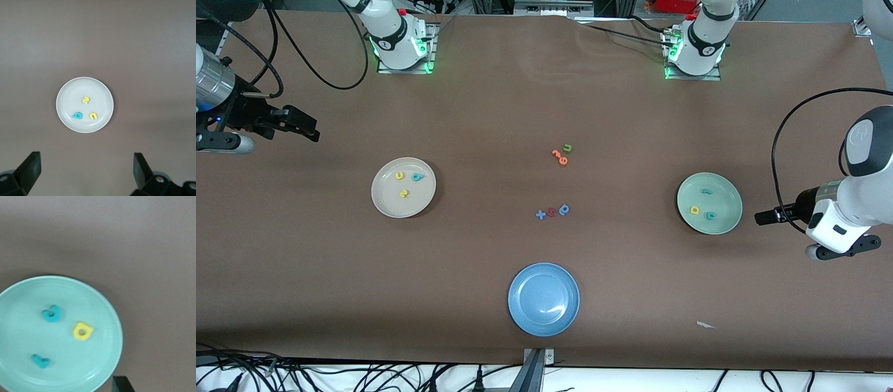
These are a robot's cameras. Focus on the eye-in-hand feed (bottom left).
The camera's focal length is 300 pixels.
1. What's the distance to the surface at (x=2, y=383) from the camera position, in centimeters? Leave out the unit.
42.0
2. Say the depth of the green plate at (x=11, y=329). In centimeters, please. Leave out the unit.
41.6
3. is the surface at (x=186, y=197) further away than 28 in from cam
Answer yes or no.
No.
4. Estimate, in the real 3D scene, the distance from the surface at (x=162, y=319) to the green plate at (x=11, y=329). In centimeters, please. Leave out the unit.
21.7
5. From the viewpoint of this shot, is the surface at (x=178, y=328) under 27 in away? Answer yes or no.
Yes.
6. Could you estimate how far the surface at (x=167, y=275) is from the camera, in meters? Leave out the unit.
0.429
